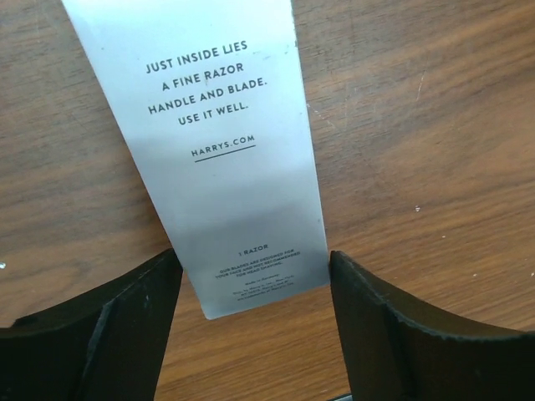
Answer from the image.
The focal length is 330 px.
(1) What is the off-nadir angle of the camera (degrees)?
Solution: 30
